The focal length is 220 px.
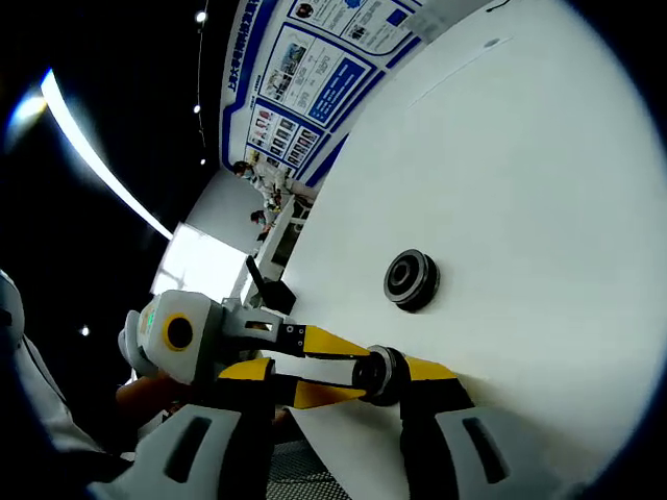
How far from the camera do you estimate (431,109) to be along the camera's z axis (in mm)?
264

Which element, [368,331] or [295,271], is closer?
[368,331]

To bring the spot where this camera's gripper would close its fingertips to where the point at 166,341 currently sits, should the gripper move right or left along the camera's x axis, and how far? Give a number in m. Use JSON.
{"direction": "left", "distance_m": 0.109}

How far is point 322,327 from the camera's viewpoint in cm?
26.5

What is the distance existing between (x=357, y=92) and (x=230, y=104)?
1.809 meters

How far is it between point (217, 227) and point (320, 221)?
393.7cm

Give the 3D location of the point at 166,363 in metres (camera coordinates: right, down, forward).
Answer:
(-0.104, 0.064, 0.092)

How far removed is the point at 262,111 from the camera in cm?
235.5

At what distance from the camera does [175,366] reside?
9.4 centimetres

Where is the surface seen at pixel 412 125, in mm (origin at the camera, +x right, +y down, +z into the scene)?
(125, -223, 307)

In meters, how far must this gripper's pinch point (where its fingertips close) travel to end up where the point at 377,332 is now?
0.056

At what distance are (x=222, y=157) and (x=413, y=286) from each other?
4.535m

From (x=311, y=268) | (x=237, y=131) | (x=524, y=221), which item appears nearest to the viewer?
(x=524, y=221)

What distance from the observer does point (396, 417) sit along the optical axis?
11.2 centimetres

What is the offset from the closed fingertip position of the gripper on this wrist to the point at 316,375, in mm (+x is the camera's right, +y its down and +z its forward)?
(-28, 72, 98)

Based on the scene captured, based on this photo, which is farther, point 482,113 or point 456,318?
point 482,113

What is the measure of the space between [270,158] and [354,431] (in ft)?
12.549

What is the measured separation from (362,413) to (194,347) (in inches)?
5.08

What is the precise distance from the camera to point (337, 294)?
0.273 m

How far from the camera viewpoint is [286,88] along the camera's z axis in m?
1.939

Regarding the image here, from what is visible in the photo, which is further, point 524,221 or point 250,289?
point 250,289

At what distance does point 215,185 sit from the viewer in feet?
12.412

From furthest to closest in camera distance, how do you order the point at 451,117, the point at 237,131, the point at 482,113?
the point at 237,131
the point at 451,117
the point at 482,113

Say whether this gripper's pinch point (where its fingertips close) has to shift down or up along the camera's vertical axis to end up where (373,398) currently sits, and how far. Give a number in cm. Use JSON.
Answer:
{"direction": "down", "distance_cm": 2.7}

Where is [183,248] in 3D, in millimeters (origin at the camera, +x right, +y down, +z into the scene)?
(-2876, -175, 3396)

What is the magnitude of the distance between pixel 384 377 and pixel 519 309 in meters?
0.088

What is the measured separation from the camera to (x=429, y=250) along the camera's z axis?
0.539ft
